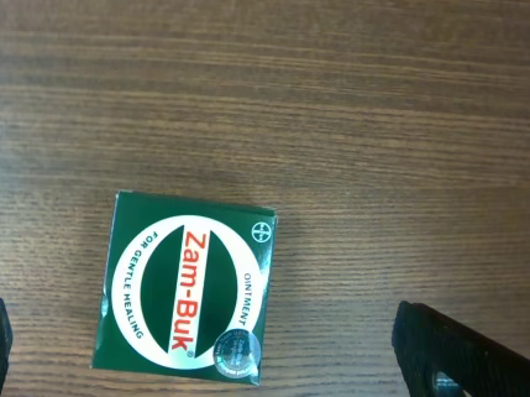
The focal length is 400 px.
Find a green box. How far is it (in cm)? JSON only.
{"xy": [182, 323], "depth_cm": 14.2}
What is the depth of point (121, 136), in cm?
18.0
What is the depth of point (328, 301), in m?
0.18
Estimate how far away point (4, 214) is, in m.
0.17
